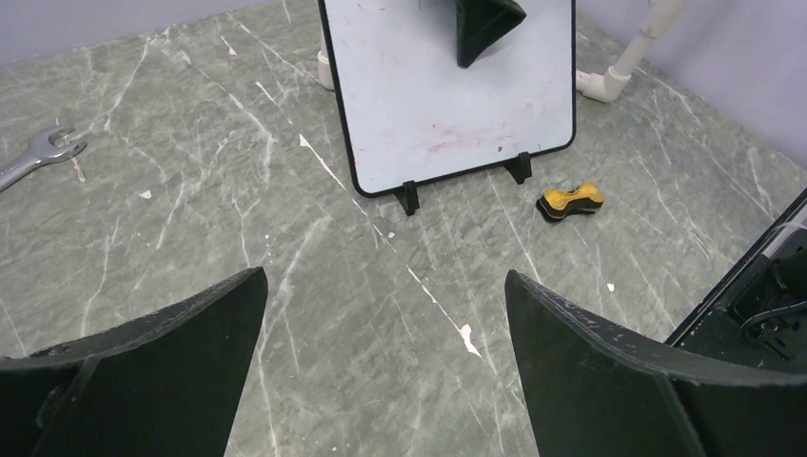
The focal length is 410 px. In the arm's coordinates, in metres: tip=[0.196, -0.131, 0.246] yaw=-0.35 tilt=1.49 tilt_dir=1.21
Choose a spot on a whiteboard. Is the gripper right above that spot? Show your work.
Whiteboard: at (441, 119)
Where the gripper would land: (355, 411)
Error right in the image ≈ 0.070 m
Error up in the image ≈ 0.287 m
Image right, in the arm's axes = (cos(yaw), sin(yaw)) = (cos(-0.35), sin(-0.35)) = (0.939, -0.343)
Image up, in the arm's axes = (-sin(yaw), cos(yaw)) = (0.343, 0.939)
Move = error right * image right + error up * image up = 0.070 * (0.939, -0.343) + 0.287 * (0.343, 0.939) = (0.164, 0.245) m
New position = tip + move = (0.196, -0.131) + (0.164, 0.245) = (0.360, 0.114) m
Length of the move = sqrt(0.164^2 + 0.245^2) = 0.295 m
Lined up (within 0.02 m)? 0.295 >= 0.02, so no
